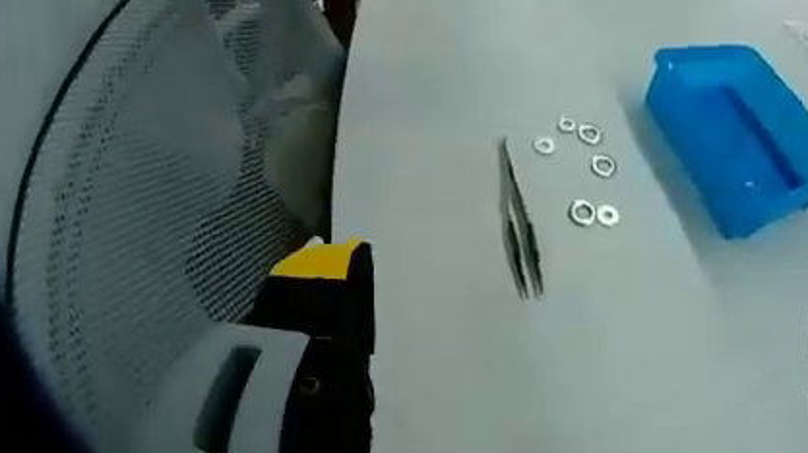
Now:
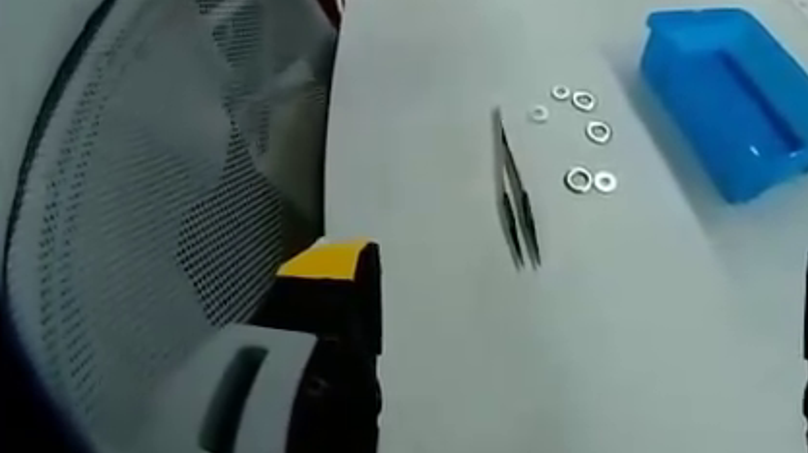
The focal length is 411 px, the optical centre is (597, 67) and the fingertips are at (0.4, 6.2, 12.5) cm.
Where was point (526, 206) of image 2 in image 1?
[531, 237]
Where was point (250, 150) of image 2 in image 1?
[263, 162]
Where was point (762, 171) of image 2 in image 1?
[761, 207]
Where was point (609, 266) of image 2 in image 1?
[609, 298]
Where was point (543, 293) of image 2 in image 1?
[543, 321]
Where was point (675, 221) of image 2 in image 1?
[674, 256]
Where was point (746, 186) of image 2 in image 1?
[745, 222]
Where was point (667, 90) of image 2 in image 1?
[671, 125]
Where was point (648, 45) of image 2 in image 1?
[654, 80]
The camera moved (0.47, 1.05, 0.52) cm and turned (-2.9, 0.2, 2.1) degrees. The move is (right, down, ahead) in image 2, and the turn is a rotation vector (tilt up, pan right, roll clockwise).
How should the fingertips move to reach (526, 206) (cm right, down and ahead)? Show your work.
In image 1: (531, 237)
Lens distortion: too large to triangulate
Depth ~ 24.8 cm
Right of the camera ~ -4.5 cm
Down from the camera ~ 8.9 cm
Offset = (right, down, depth) - fingertips = (-4.5, 8.9, 24.8) - (0.4, 6.2, 12.5) = (-4.9, 2.7, 12.3) cm
Between the fingers? no
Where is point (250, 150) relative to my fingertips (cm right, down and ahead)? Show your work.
In image 1: (263, 162)
Lens distortion: too large to triangulate
Depth ~ 19.3 cm
Right of the camera ~ -22.7 cm
Down from the camera ~ 5.4 cm
Offset = (right, down, depth) - fingertips = (-22.7, 5.4, 19.3) - (0.4, 6.2, 12.5) = (-23.1, -0.8, 6.8) cm
Between the fingers? no
